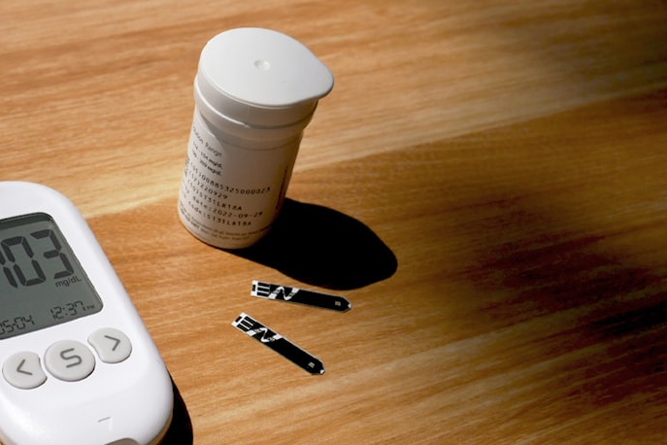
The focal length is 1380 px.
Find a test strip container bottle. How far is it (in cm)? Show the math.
Pixel: (246, 133)
Endpoints: (216, 246), (275, 32)
Apparent size = √((275 - 216)² + (246 - 32)²) = 222 px
Real size ≈ 5.5 cm
Depth = focal length · real size / apparent size = 1380 · 5.5 / 222 = 34.2 cm
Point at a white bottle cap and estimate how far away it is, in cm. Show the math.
Pixel: (260, 79)
Endpoints: (197, 68), (331, 89)
Apparent size = √((331 - 197)² + (89 - 68)²) = 136 px
Real size ≈ 3.3 cm
Depth = focal length · real size / apparent size = 1380 · 3.3 / 136 = 33.5 cm
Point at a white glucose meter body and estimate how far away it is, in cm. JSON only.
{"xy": [40, 326], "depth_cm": 33.3}
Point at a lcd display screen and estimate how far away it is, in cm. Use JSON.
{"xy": [20, 275], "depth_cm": 34.0}
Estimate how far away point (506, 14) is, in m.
0.469
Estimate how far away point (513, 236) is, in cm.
39.8
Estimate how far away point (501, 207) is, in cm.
40.5
